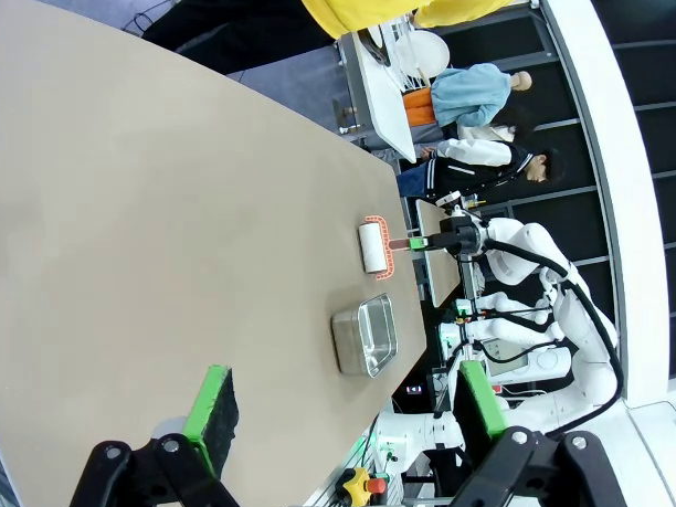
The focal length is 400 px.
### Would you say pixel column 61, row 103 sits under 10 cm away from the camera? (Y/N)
N.

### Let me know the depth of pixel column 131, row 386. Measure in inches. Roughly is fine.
The camera is 12 in from pixel column 131, row 386.

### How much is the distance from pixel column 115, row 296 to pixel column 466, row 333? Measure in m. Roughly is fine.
My estimate is 2.05 m.

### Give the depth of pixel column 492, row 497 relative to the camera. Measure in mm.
78 mm.

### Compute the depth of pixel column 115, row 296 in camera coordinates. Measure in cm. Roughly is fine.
Around 30 cm.

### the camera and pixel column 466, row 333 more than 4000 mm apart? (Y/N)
N.

